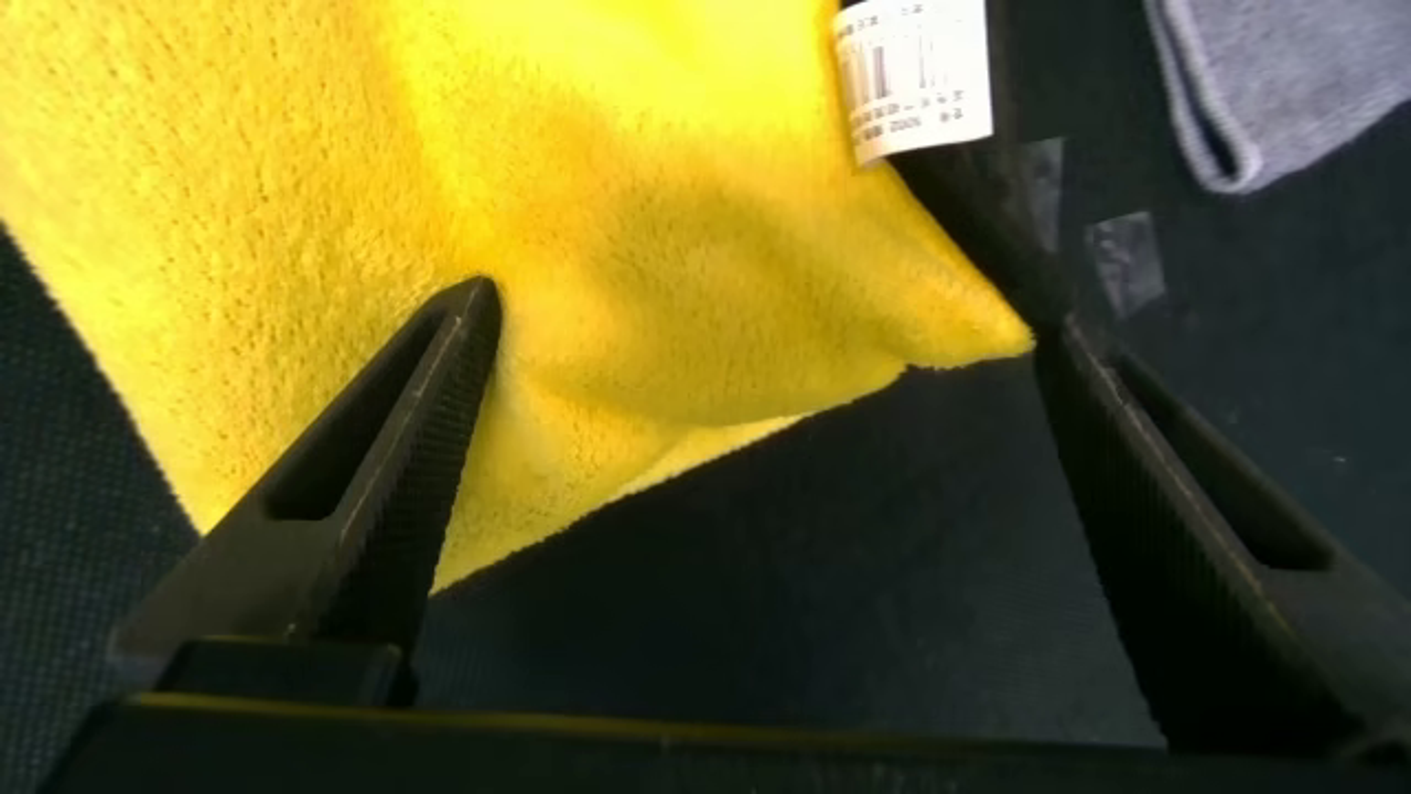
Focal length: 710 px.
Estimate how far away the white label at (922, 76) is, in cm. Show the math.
Physical span ≈ 2.1 cm
Opposite edges: (842, 85), (991, 70)
Span in the image = √((991 − 842)² + (85 − 70)²) = 150 px
Distance = focal length × physical span / span in the image = 710 × 2.1 / 150 = 9.9 cm
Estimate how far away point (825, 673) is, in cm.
17.6
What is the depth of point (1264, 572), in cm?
7.4
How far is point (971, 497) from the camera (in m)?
0.18
